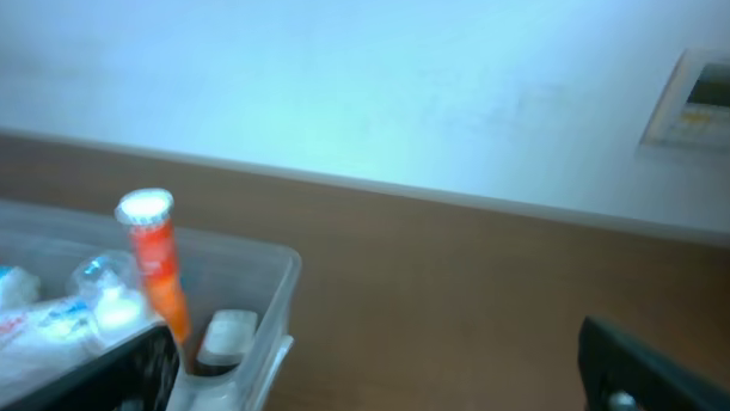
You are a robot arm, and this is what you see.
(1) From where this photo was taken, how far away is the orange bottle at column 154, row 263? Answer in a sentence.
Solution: Its depth is about 11.4 inches.
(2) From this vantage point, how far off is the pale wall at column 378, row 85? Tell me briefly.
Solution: Looks like 23.0 inches.
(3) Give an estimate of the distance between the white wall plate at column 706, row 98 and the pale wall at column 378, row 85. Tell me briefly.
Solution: 17.9 inches or so.
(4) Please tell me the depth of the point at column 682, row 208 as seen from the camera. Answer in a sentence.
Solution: I'd say 24.2 inches.
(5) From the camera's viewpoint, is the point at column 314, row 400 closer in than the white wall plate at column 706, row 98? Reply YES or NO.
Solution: YES.
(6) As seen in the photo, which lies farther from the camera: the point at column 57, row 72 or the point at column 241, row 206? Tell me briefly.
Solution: Probably the point at column 57, row 72.
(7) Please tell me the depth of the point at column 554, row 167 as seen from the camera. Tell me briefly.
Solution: 24.0 inches or so.
